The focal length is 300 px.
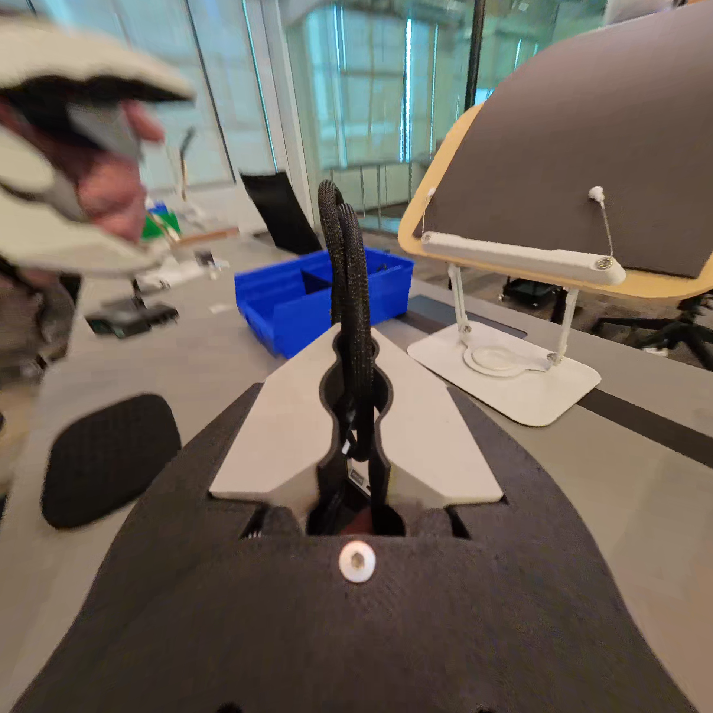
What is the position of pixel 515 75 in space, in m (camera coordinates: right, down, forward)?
(0.222, -0.392, 0.417)

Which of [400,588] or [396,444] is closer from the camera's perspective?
[400,588]

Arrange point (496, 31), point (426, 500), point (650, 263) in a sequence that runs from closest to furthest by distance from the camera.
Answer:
point (426, 500) < point (650, 263) < point (496, 31)

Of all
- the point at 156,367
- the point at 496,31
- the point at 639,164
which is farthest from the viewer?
the point at 496,31

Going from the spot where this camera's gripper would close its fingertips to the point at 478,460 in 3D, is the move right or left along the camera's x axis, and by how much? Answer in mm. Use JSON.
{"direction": "right", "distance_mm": 29}

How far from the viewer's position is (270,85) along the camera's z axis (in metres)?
4.41

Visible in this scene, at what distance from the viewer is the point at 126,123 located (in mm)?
160

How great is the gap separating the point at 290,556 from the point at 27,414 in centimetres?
240.8

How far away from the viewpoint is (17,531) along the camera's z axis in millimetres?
291

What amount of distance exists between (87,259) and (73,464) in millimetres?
325

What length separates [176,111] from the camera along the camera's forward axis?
385.1cm

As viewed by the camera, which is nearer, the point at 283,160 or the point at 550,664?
the point at 550,664

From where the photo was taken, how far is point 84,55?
0.419ft

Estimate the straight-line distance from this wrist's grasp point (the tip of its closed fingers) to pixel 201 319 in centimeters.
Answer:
62.6

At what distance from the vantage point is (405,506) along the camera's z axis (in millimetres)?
71

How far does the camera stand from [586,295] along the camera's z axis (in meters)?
2.21

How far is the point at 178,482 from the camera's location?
6.6 cm

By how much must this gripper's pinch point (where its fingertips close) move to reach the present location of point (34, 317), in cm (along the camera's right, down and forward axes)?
(-32.2, -2.4, 14.7)

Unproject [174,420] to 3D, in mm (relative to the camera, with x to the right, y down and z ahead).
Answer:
(-239, 84, 393)

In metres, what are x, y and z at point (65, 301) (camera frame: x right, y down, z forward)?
(-0.324, -0.062, 0.334)

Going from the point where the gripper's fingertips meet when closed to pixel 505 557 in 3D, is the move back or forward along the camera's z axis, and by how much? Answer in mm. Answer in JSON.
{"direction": "back", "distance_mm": 99}

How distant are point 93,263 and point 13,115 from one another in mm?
98

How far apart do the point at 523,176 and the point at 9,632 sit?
0.63 meters

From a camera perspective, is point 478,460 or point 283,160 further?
point 283,160

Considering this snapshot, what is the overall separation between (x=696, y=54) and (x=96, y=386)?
852 millimetres

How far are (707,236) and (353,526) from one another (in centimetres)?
37.6

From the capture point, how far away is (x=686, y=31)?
324mm
